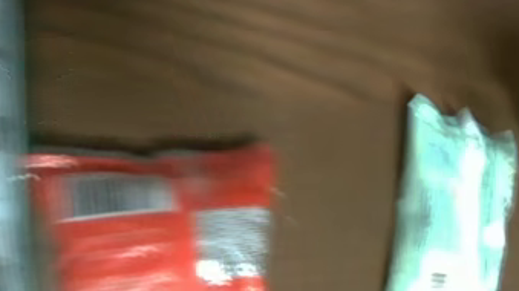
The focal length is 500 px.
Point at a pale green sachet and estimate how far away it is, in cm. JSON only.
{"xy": [461, 161], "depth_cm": 29.8}
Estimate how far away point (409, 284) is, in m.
0.293
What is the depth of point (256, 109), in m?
0.265
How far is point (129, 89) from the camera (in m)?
0.236
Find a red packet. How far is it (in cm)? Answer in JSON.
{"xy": [158, 221], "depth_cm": 20.9}
